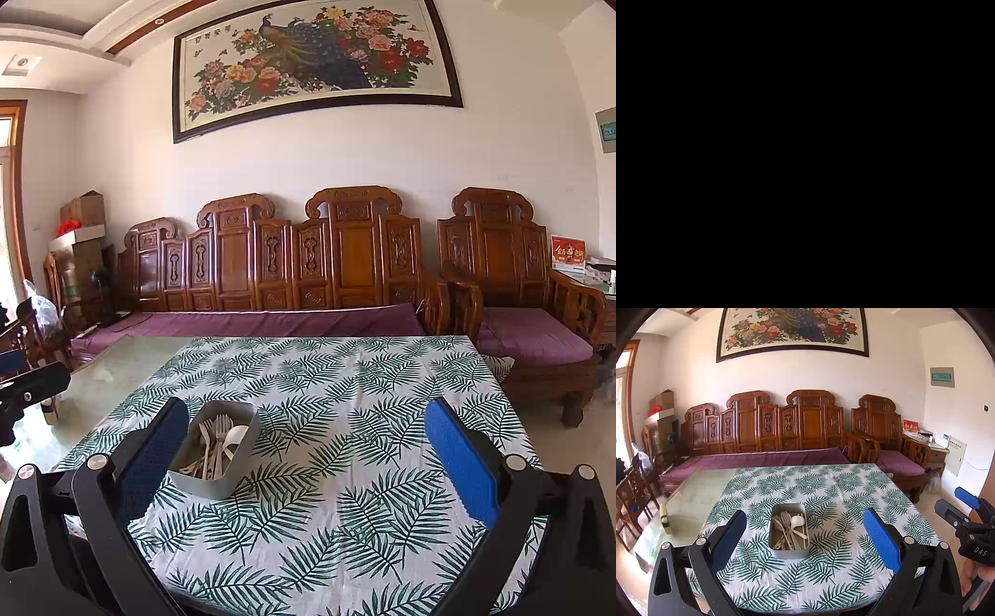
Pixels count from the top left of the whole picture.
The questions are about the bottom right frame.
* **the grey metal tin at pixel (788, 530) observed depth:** 47.0 cm.
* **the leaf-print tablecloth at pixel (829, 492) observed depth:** 68.8 cm.
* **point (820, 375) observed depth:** 135.0 cm.
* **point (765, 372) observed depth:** 130.2 cm.
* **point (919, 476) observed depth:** 107.9 cm.
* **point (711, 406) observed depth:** 137.0 cm.
